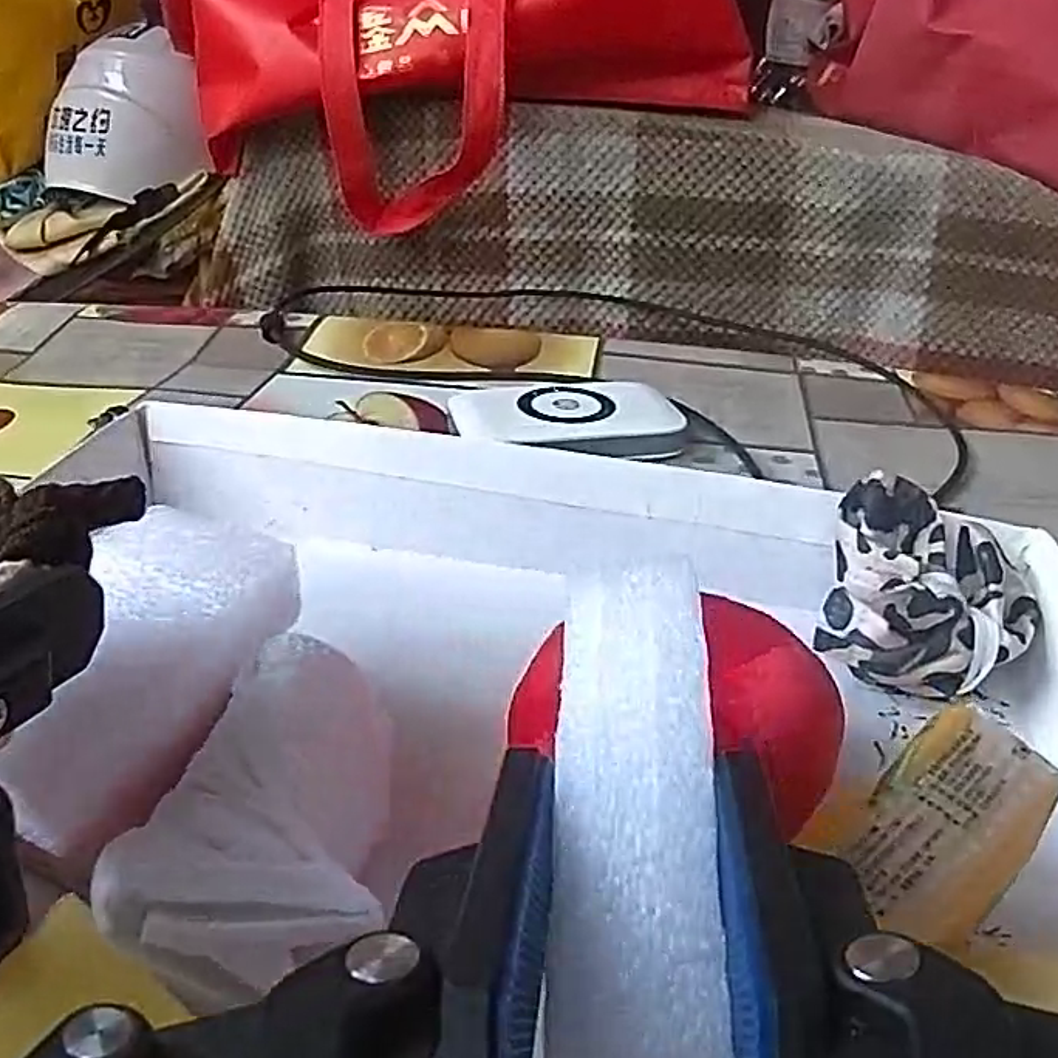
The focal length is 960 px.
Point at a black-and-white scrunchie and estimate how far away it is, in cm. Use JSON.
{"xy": [930, 602], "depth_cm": 23.1}
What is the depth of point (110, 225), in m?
0.639
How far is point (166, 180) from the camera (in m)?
0.671
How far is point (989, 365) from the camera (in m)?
0.565
